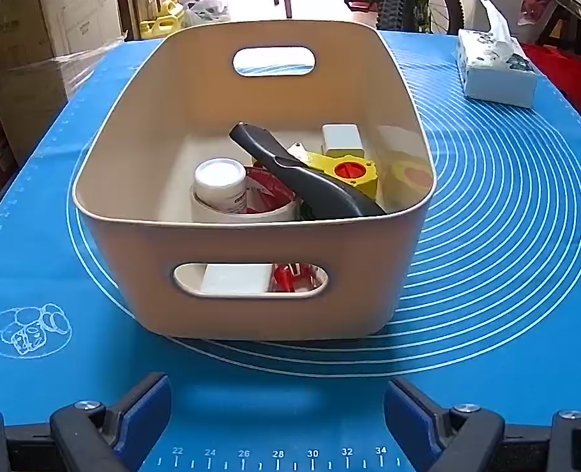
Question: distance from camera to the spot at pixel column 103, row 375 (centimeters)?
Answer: It's 29.0 cm away.

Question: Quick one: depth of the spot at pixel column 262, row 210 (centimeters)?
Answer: The camera is 34.6 cm from the spot at pixel column 262, row 210.

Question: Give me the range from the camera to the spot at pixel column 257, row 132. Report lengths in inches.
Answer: Maybe 15.6 in.

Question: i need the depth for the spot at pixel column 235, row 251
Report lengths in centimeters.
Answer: That's 23.1 cm.

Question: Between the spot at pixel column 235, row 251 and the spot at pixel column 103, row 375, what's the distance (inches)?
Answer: It comes to 5.6 in.

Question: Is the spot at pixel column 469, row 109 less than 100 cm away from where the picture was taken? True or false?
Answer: True

